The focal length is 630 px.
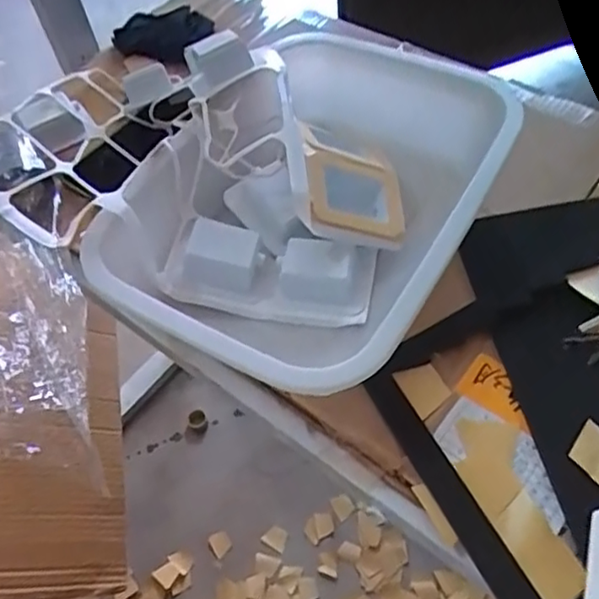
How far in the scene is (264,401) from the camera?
477 millimetres

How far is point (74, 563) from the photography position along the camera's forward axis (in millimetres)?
627

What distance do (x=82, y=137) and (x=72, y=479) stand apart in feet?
1.149

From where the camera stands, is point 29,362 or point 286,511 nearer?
point 29,362

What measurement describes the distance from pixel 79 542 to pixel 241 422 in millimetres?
522

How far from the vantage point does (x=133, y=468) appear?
1.086 meters

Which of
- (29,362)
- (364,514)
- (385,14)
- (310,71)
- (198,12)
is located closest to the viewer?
(29,362)

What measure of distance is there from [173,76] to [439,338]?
15.50 inches

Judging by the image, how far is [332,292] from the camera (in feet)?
1.606

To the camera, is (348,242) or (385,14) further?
(385,14)

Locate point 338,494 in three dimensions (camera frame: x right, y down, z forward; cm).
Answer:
(6.8, 33.6, 108.8)

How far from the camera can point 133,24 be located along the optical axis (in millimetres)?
704

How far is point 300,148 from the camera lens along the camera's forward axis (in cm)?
49.7

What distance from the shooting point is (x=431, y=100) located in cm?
57.5

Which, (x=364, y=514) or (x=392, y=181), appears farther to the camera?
(x=364, y=514)

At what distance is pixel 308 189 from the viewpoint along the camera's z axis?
1.573 feet

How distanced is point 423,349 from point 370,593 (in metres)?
0.620

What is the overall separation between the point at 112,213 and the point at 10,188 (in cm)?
14.4

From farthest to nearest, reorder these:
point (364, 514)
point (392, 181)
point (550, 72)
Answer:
1. point (550, 72)
2. point (364, 514)
3. point (392, 181)

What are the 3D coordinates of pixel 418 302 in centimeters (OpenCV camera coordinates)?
(7.7, 0.2, 40.8)

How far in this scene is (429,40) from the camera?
4.019 feet

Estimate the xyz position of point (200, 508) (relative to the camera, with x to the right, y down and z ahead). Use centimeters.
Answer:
(-17.1, 36.0, 108.9)

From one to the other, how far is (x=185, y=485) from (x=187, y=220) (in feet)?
2.337
